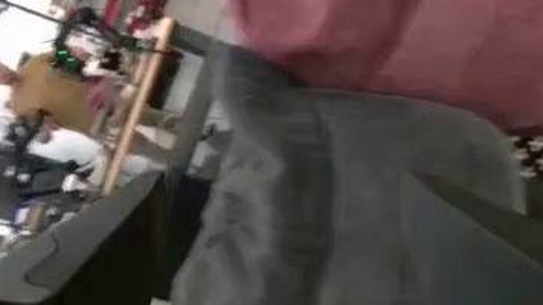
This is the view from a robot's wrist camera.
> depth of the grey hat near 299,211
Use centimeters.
22.7
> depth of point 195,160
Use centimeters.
281.7
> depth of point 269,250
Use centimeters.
23.2
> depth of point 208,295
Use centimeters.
27.2
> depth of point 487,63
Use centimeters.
22.0
